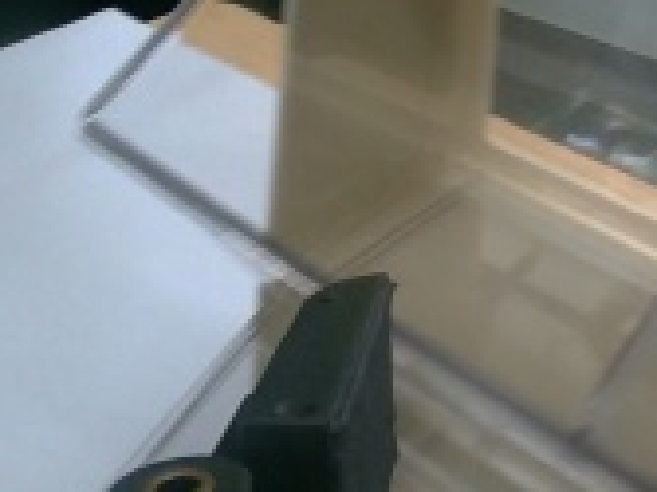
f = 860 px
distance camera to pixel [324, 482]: 7.4 centimeters
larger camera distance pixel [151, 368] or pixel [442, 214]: pixel [151, 368]
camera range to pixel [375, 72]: 25.1 centimeters
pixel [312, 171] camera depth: 25.0 centimeters
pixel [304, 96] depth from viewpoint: 23.6 centimeters
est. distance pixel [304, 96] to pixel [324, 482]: 17.3 centimeters
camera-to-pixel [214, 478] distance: 7.1 centimeters
